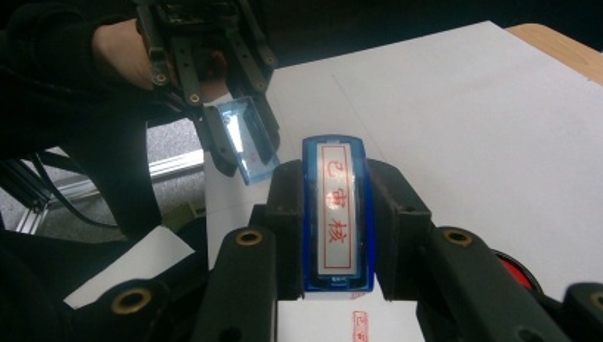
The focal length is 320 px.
which one is more distant the red imprint seen at <360, 326> or the stamp seen at <336, 210>
Return JSON.
=> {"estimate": "red imprint"}
Range to the surface at <142, 81>, in mm? Return JSON.
=> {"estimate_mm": 254}
If you measured from the camera, how much farther would the surface at <519, 124> be than the surface at <16, 316>, in mm? Return JSON.
=> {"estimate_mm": 124}
The surface at <31, 96> is how far from the camera, in mm? Return JSON.
=> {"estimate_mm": 284}
